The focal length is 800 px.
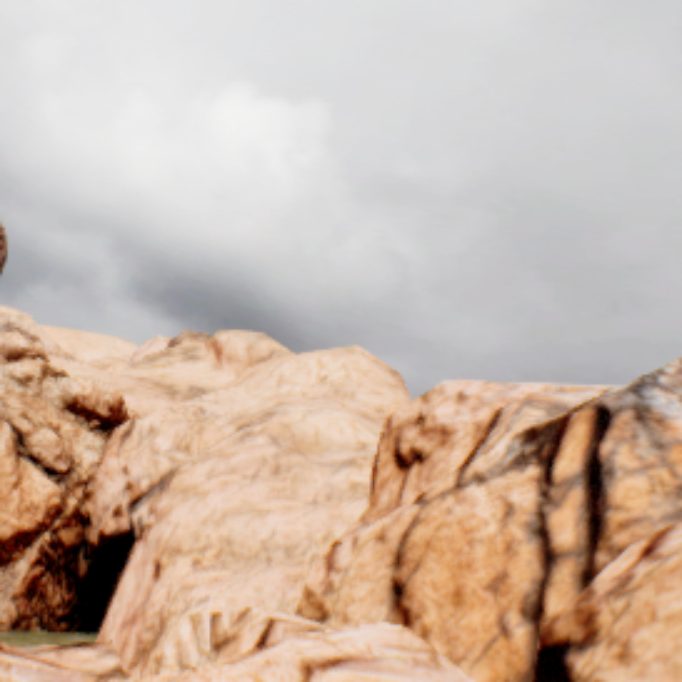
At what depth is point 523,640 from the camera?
16058 mm

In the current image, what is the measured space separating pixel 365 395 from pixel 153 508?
12292 mm

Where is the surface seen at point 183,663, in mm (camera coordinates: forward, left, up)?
(20454, 4036, -7692)

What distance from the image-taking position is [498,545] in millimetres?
17916

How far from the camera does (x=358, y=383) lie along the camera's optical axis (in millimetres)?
38253

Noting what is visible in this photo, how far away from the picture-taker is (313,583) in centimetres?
2215

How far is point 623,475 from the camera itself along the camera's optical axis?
16.1 metres

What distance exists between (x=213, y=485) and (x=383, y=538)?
8.23 m

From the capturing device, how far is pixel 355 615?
19992 mm

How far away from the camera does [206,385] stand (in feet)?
165

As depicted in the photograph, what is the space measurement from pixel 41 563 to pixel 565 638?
87.1 feet

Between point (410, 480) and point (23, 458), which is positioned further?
point (23, 458)

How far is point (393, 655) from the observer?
680 inches

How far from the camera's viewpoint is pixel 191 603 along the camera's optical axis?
2203cm

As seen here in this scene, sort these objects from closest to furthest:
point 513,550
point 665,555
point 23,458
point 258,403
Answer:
point 665,555, point 513,550, point 23,458, point 258,403

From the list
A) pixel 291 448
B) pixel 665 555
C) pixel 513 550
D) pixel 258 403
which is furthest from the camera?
pixel 258 403

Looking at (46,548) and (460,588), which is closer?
(460,588)

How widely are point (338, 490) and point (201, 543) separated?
5.05 meters

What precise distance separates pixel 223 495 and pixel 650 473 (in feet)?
48.2

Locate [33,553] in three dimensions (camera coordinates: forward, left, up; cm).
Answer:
(3140, 1228, -830)

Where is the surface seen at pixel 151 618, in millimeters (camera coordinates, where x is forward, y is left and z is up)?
(22614, 5384, -7441)

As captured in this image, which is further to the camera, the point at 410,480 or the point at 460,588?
the point at 410,480

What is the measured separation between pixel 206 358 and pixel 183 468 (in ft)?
98.8
